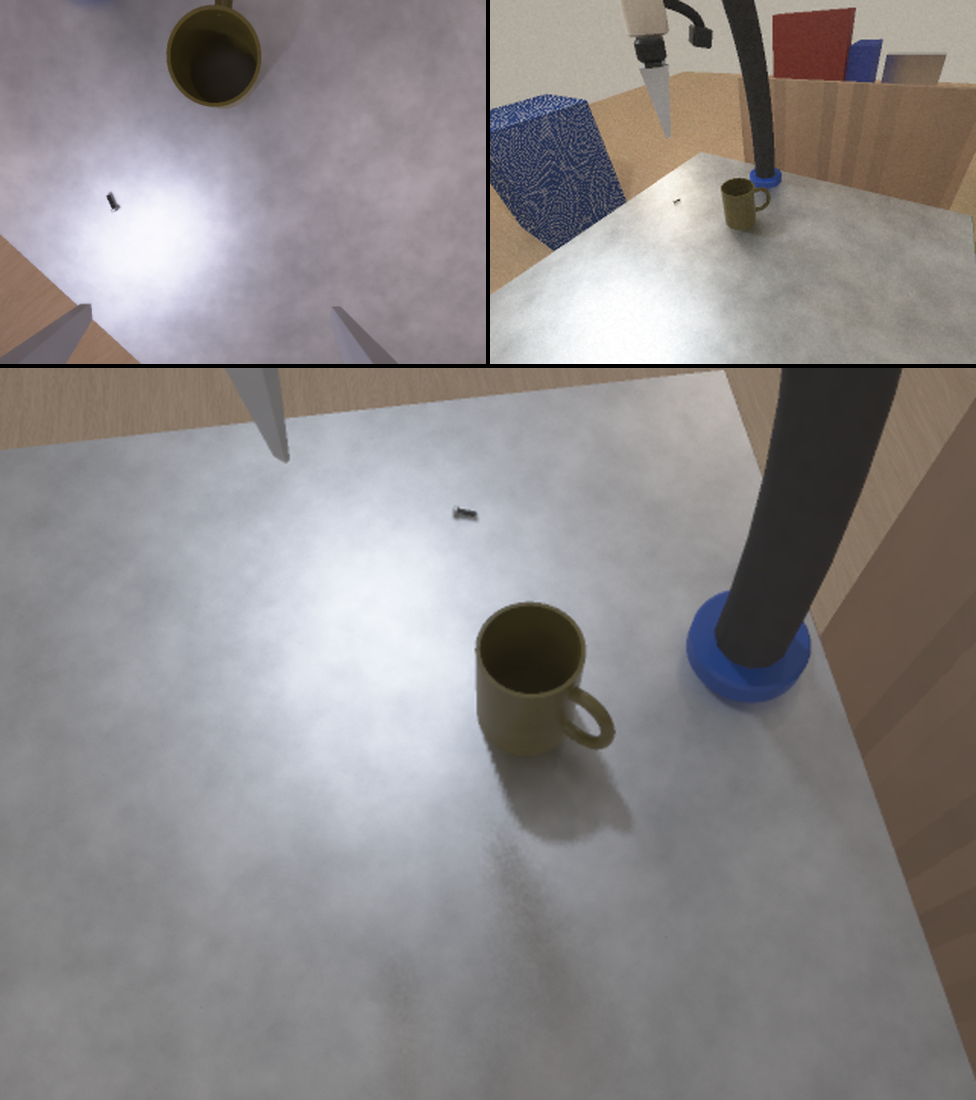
[request] please estimate depth for the spot at pixel x=234, y=123
[reply] ~36 cm
[request] please estimate depth for the mug at x=215, y=51
[reply] ~35 cm
[request] please estimate depth for the bolt at x=111, y=204
[reply] ~38 cm
[request] please estimate depth for the spot at pixel x=199, y=363
[reply] ~42 cm
[request] please estimate depth for the spot at pixel x=314, y=292
[reply] ~40 cm
